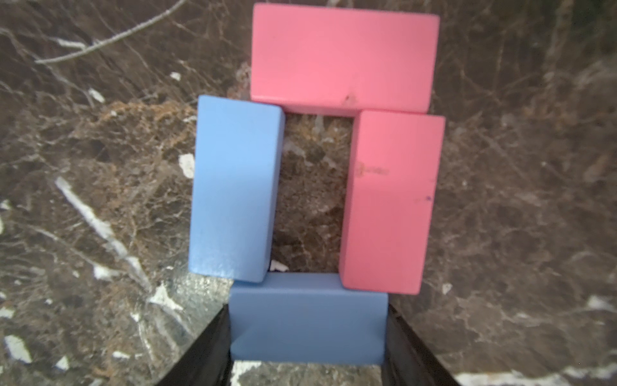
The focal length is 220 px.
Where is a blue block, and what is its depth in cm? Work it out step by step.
Pixel: (238, 143)
Edges: (225, 277), (242, 101)
Apparent size = sqrt((242 - 225)^2 + (277 - 101)^2) = 177 px
Actual size ≈ 6.0 cm
Depth = focal length * actual size / apparent size = 220 * 6.0 / 177 = 7.5 cm
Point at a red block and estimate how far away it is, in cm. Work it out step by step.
Pixel: (397, 140)
Edges: (381, 291), (400, 112)
Apparent size = sqrt((400 - 381)^2 + (291 - 112)^2) = 180 px
Actual size ≈ 6.0 cm
Depth = focal length * actual size / apparent size = 220 * 6.0 / 180 = 7.3 cm
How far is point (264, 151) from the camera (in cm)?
7.5
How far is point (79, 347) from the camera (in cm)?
10.3
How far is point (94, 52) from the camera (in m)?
0.087
